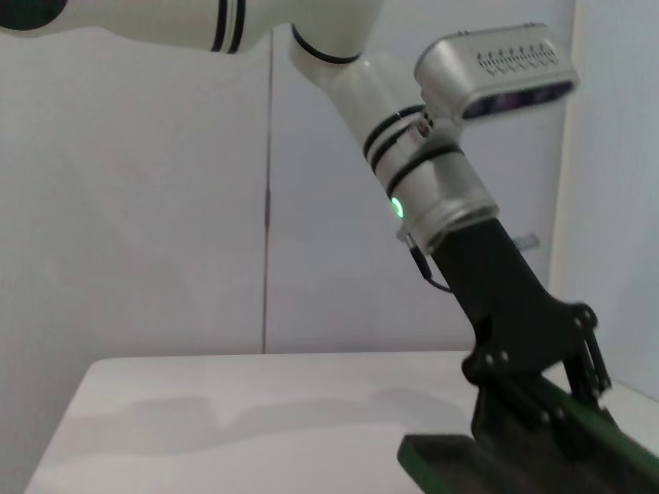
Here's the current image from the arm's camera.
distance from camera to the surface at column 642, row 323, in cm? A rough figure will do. It's 67 cm away.
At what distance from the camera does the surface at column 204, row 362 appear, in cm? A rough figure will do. It's roughly 69 cm from the lens.
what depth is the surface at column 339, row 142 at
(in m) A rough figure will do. 0.72 m.
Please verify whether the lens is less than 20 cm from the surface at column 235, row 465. no
